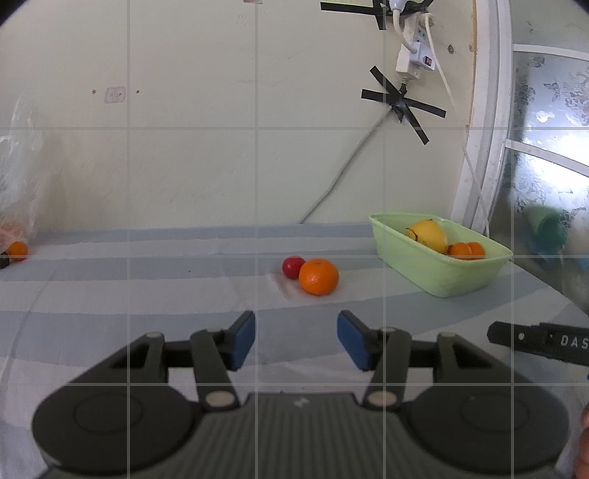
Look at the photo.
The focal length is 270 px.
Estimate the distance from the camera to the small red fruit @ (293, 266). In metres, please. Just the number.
0.278
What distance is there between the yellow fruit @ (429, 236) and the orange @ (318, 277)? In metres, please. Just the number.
0.170
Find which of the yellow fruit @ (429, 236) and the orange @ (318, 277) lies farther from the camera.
yellow fruit
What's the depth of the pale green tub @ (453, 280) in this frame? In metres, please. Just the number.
0.260
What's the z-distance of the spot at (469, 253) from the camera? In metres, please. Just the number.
0.310
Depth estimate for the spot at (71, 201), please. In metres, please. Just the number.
0.321
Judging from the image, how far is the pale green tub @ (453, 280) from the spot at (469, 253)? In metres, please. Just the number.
0.081
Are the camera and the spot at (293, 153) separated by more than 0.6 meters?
No.
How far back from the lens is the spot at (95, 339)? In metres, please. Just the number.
0.158
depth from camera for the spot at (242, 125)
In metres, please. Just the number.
0.385
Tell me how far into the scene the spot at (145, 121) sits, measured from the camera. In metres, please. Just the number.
0.326
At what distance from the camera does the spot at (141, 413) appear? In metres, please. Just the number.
0.049
